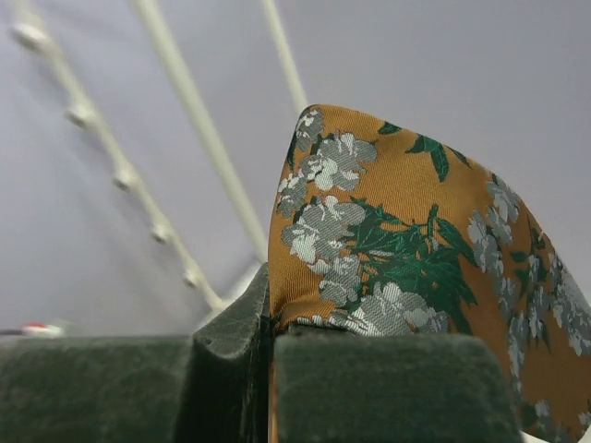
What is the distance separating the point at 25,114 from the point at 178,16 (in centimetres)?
35.1

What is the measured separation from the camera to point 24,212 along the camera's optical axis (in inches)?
27.67

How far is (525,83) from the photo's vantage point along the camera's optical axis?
559 mm

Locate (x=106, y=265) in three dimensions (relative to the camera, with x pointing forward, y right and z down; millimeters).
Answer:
(839, -448, 96)

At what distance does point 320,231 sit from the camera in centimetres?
10.3

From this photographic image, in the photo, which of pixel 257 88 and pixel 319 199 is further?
pixel 257 88

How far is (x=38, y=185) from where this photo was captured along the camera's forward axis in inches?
28.17

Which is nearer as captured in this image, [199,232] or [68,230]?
[68,230]

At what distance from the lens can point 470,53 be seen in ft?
1.891

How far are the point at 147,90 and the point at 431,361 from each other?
0.915 meters

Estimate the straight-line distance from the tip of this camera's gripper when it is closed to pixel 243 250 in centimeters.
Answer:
105.7

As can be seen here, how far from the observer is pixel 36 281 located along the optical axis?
0.732 meters

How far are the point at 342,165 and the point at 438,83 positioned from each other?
23.98 inches

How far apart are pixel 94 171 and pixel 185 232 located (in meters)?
0.283

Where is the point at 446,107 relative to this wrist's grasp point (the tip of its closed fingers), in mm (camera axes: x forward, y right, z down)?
(498, 272, -229)

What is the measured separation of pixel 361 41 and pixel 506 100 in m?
0.270

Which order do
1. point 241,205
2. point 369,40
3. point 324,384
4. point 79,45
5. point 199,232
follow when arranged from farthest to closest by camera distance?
1. point 241,205
2. point 199,232
3. point 79,45
4. point 369,40
5. point 324,384

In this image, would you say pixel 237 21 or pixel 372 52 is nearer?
pixel 372 52

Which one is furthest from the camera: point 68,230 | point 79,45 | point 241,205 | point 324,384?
point 241,205

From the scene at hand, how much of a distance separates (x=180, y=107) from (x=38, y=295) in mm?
525

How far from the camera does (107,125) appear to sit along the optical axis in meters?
0.777

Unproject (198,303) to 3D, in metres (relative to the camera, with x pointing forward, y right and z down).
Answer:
(1.055, -0.293, 0.231)

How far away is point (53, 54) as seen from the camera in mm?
656

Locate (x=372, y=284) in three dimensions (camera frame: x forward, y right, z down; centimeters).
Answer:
(9.7, 2.0, 1.6)

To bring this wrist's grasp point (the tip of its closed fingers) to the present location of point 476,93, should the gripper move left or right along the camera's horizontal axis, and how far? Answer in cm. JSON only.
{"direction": "right", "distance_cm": 30.6}

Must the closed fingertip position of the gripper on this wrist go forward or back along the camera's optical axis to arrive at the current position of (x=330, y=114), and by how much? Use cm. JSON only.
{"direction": "back", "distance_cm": 2.7}

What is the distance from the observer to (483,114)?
0.621 m
